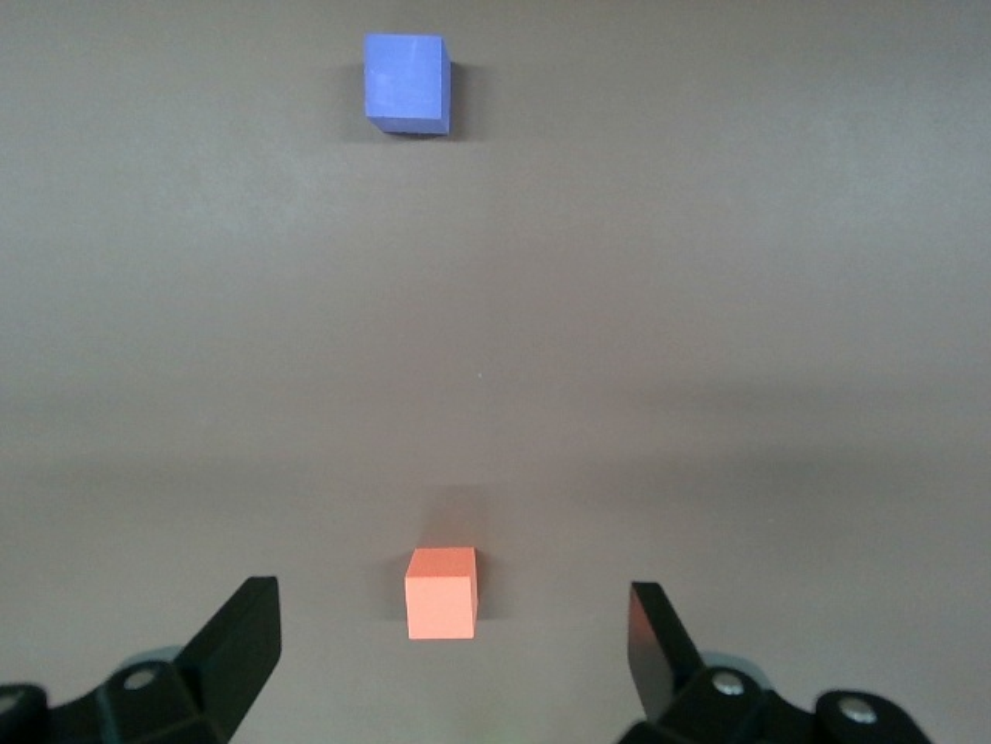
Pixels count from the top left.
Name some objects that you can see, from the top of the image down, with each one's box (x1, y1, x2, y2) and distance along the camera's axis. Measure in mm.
1. blue cube: [365, 34, 451, 135]; 460 mm
2. orange cube: [404, 547, 477, 640]; 550 mm

